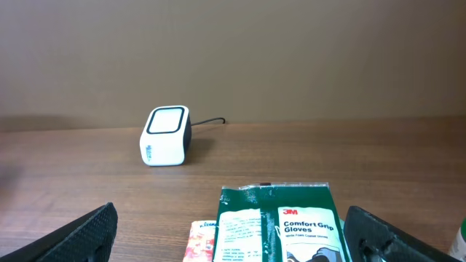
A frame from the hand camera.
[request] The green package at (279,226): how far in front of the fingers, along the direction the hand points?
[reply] 11.2 cm
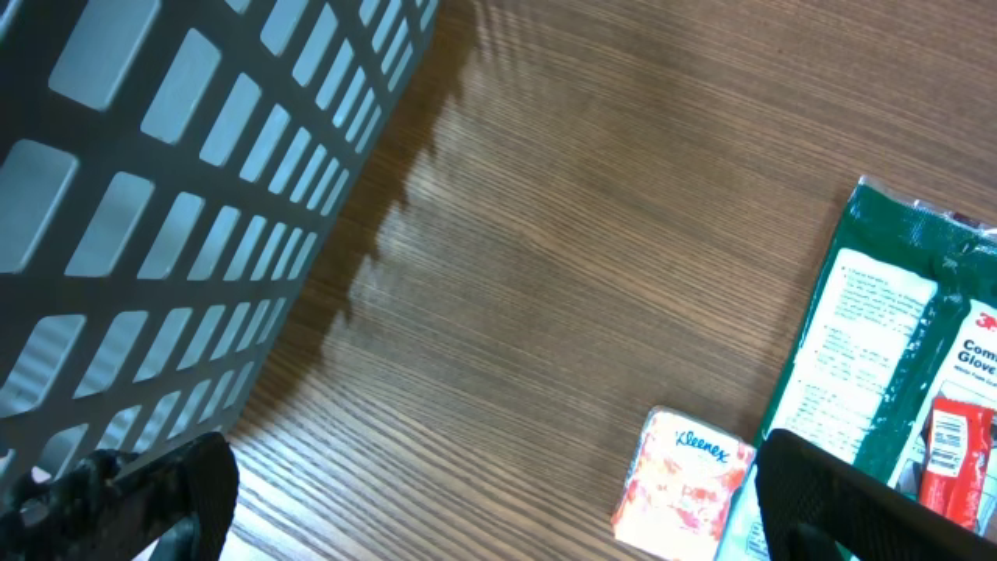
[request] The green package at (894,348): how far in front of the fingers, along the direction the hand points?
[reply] 16.2 cm
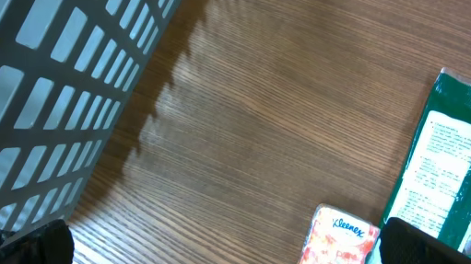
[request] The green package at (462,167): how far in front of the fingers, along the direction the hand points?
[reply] 16.3 cm
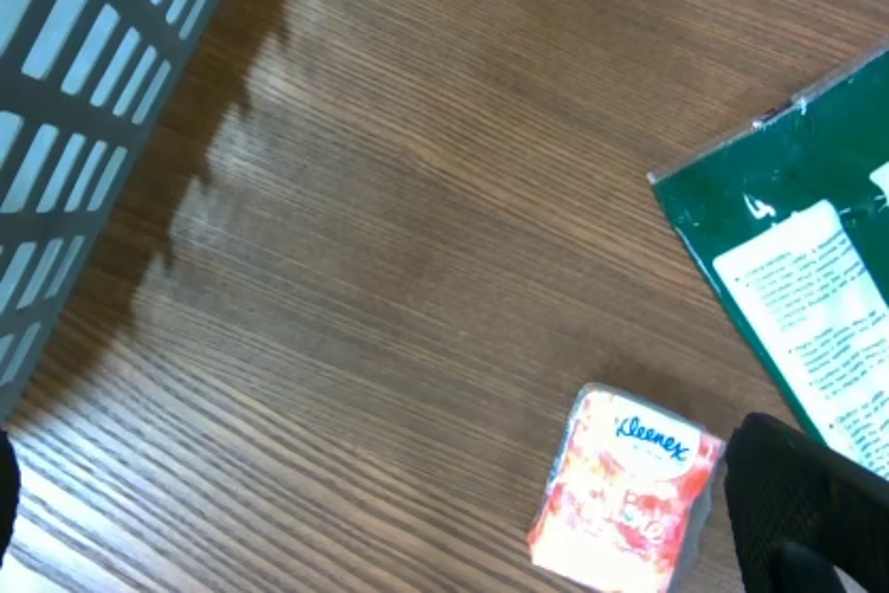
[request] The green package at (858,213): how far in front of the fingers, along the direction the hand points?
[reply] 18.5 cm
